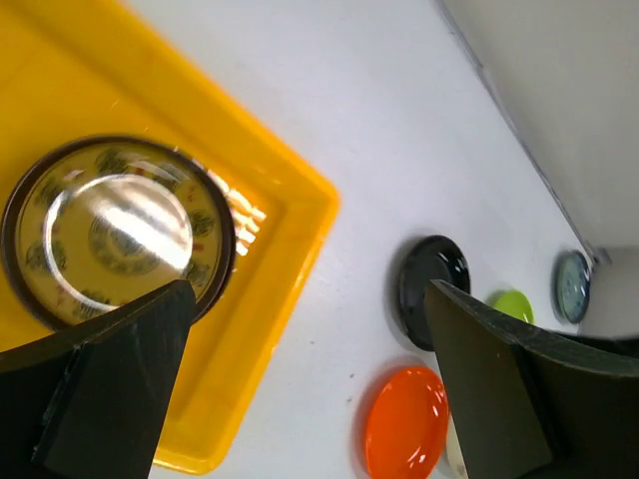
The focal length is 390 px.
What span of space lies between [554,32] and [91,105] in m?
0.581

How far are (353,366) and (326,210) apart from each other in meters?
0.193

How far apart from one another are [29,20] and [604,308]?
1.091m

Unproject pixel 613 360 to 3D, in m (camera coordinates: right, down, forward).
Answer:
(0.054, 0.021, 0.072)

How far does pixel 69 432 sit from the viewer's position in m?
0.078

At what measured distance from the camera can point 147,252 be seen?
297 millimetres

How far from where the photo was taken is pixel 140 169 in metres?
0.291

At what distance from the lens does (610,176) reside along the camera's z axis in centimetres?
70.2

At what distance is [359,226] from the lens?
17.39 inches

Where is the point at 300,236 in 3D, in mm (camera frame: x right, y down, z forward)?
(-20, -8, 348)

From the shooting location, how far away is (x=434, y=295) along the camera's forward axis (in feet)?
0.460

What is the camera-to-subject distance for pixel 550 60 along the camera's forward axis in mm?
569

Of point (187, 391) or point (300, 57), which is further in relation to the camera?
point (300, 57)

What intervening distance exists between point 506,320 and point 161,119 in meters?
0.298

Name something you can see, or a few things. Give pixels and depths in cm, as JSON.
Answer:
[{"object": "yellow bin", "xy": [100, 80], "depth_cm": 28.4}]

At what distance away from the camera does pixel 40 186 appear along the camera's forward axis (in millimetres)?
251

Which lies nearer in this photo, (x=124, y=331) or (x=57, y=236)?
(x=124, y=331)

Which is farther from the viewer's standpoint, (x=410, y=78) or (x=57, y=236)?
(x=410, y=78)
